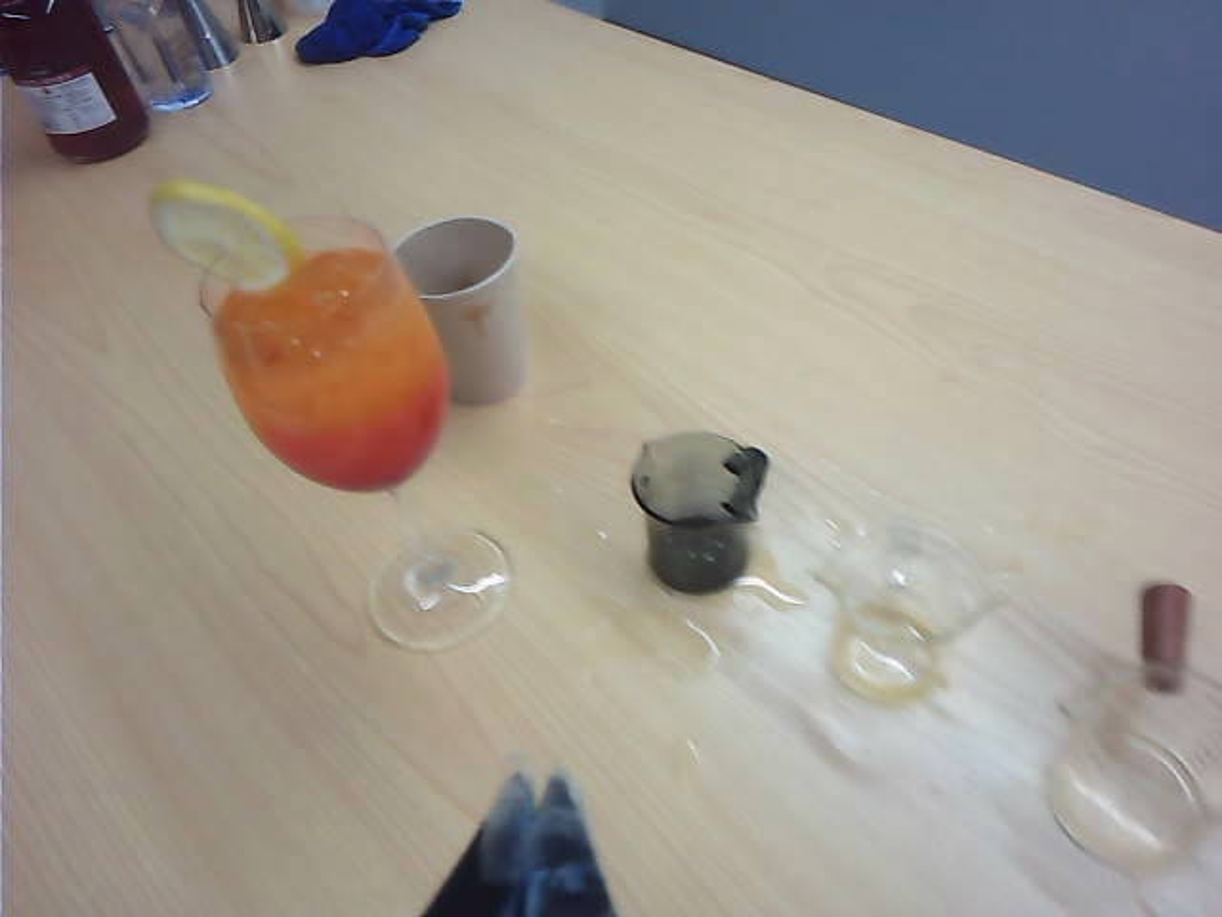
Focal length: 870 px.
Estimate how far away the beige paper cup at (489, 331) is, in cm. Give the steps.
True size ≈ 10.9 cm
Edge pixels: (445, 219), (513, 392)
Size in the image = √((513 - 445)² + (392 - 219)²) = 186 px
Depth = focal length · true size / size in the image = 870 · 10.9 / 186 = 51.0 cm
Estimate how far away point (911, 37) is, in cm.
83.4
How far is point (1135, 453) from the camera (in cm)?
46.3
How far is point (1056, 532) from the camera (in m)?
0.436
